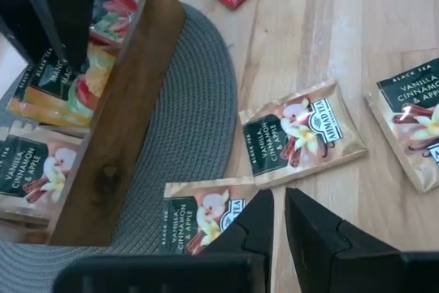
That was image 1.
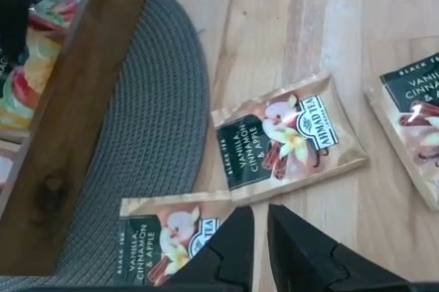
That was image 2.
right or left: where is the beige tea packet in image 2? right
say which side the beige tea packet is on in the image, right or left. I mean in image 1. right
